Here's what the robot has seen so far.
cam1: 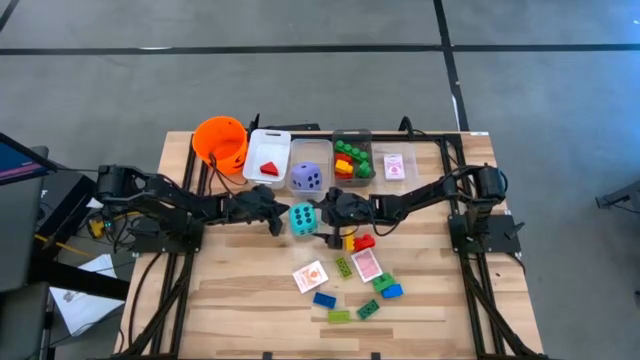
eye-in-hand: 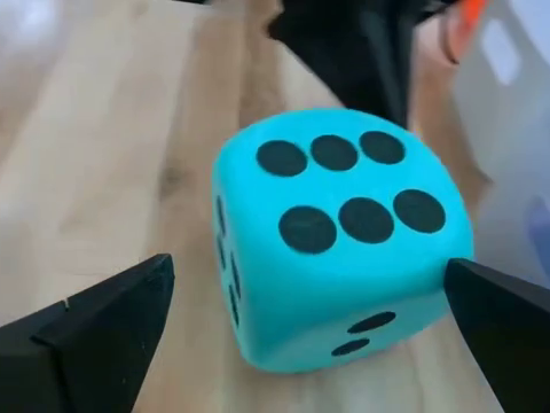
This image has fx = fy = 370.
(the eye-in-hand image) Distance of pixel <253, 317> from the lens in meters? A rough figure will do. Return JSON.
{"estimate_m": 0.11}
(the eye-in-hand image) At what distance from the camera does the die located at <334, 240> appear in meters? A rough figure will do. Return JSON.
{"estimate_m": 0.10}
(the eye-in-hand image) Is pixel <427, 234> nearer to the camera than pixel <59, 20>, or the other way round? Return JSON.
{"estimate": "pixel <427, 234>"}
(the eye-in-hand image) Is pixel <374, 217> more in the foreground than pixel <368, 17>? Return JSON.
{"estimate": true}
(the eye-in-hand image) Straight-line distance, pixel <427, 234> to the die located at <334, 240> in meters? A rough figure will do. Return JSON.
{"estimate_m": 0.03}
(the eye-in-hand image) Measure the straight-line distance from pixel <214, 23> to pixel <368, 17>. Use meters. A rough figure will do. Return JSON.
{"estimate_m": 0.21}
